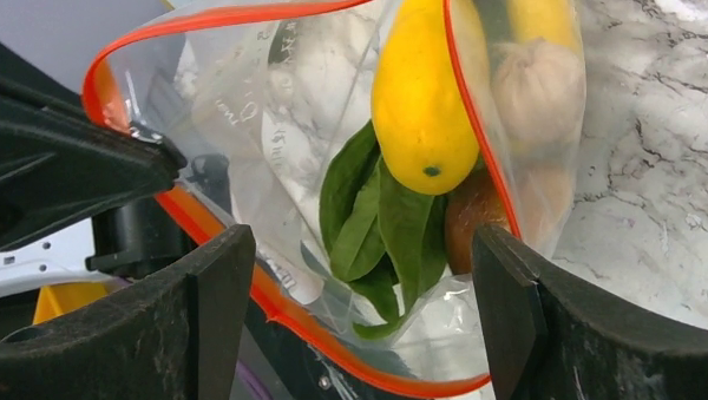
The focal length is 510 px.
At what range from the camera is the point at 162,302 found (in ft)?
0.30

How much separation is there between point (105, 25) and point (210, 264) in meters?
0.62

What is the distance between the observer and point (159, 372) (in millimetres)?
89

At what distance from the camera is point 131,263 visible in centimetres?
44.6

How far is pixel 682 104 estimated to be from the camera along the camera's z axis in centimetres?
26.4

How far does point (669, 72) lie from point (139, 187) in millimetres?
271

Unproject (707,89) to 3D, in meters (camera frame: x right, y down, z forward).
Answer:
(0.188, -0.059, 0.255)

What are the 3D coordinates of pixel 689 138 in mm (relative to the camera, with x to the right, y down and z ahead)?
(182, -33, 262)

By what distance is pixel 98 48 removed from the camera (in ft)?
2.09

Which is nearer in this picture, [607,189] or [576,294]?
[576,294]

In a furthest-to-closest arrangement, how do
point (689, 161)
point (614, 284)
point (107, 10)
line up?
point (107, 10) > point (614, 284) > point (689, 161)

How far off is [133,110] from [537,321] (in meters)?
0.14

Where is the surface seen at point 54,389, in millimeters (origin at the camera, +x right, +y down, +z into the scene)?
(-34, 22, 62)

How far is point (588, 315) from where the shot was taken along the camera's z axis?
79 mm

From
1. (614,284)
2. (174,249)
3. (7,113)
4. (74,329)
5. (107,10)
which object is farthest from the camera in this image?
(107,10)

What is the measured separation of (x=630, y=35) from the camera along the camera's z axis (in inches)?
11.07

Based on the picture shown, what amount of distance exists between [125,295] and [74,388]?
0.112 feet

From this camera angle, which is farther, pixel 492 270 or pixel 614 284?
pixel 614 284

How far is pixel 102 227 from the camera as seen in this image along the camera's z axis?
17.53 inches

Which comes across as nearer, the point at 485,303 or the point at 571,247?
the point at 485,303

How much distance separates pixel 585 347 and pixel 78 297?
0.86m

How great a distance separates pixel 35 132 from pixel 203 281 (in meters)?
0.09

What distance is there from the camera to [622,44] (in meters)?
0.28
